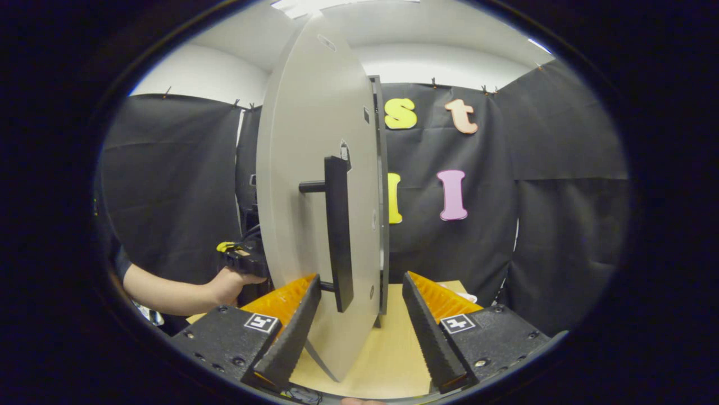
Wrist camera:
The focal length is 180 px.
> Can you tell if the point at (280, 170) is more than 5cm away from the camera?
Yes.
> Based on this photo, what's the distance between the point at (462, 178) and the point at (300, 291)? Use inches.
About 25.0in.
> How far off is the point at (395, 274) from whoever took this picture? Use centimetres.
About 64.7cm.
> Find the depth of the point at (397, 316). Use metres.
About 0.388m.
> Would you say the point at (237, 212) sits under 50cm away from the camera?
No.
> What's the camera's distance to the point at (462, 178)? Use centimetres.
About 56.4cm.
